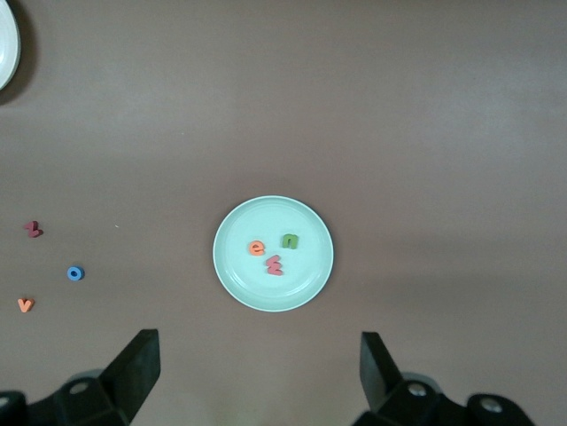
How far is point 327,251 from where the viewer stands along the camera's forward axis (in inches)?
22.24

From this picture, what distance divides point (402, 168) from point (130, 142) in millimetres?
448

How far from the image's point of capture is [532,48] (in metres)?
0.523

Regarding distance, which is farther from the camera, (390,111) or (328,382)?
(328,382)

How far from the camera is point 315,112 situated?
0.547m

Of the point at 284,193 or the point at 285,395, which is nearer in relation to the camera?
the point at 284,193

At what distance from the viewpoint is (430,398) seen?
0.101 meters

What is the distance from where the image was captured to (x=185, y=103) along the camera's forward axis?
0.549 meters

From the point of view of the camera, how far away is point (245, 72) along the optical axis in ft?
1.769

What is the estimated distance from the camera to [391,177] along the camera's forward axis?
56.1cm

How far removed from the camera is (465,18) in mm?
518

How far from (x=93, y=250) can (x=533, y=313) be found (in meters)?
0.778

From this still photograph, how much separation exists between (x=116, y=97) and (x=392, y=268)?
1.767ft

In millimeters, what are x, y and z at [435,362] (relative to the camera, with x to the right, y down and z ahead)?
(270, 267, 613)

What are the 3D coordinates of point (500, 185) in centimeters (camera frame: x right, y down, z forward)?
(35.4, -4.8, 55.9)

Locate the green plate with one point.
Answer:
(232, 267)

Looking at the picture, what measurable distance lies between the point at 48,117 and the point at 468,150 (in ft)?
2.260

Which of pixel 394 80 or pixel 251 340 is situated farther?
pixel 251 340
